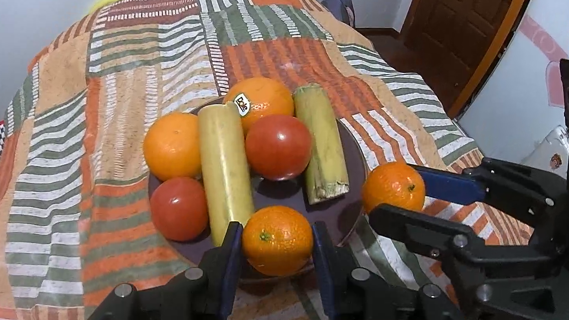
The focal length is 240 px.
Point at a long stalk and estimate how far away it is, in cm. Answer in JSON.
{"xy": [226, 165], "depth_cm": 15.6}
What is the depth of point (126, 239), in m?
0.165
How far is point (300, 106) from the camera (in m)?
0.211
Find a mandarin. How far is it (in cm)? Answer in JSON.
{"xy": [276, 239], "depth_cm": 10.1}
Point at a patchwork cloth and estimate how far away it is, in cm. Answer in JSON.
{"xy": [121, 78], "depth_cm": 27.3}
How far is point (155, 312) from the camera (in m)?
0.061
